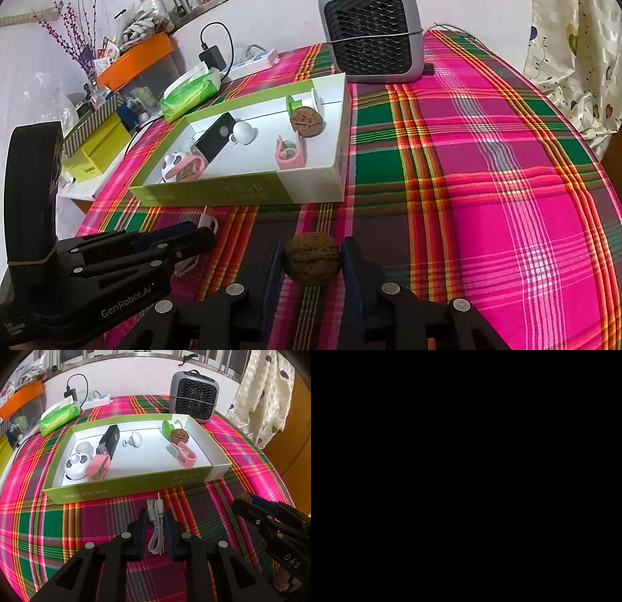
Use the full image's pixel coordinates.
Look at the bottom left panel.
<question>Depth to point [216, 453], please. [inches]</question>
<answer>Approx. 6.6 in</answer>
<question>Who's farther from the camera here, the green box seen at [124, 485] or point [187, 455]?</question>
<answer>Point [187, 455]</answer>
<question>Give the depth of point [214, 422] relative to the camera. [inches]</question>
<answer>Approx. 12.1 in</answer>
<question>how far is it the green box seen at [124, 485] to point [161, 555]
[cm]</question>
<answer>Approx. 8.1 cm</answer>
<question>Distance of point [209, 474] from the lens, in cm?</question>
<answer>Approx. 14.5 cm</answer>
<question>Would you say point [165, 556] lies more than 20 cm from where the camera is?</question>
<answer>No</answer>
